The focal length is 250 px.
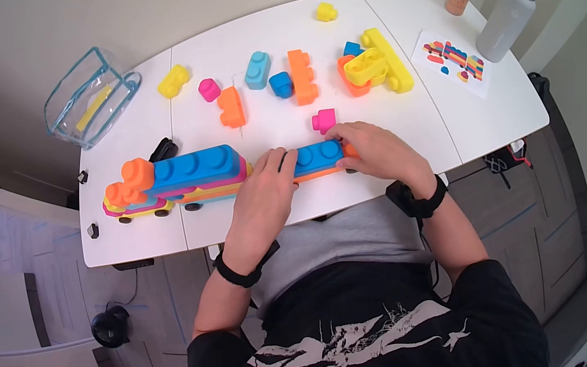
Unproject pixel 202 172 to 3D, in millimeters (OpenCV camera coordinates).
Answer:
(-127, -14, 334)

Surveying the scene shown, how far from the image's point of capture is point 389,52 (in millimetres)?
471

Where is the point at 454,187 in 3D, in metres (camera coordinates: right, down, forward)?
(0.824, 0.033, 1.100)

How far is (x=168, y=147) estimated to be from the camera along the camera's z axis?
52.2 centimetres

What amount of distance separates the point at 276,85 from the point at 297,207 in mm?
251

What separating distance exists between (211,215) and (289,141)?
218 mm

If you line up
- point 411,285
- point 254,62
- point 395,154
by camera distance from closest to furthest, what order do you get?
point 395,154 < point 411,285 < point 254,62

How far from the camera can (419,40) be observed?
509 mm

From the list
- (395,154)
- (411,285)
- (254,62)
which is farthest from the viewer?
(254,62)

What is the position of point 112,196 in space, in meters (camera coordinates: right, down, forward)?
(-0.339, 0.030, 0.384)

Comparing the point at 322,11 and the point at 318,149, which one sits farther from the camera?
the point at 322,11

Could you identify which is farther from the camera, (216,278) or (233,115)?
(233,115)

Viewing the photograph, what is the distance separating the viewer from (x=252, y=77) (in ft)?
1.660

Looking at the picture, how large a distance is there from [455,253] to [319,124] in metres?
0.336

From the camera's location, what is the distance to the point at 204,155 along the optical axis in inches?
13.13

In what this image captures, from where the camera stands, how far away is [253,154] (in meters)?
0.499

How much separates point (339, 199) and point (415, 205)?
146 mm

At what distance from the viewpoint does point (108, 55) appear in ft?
1.431

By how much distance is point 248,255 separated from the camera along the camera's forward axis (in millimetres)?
312

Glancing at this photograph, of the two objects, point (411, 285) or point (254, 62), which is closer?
point (411, 285)

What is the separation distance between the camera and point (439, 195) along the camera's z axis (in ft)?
1.069

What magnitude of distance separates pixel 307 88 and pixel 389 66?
186mm

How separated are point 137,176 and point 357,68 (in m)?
0.431
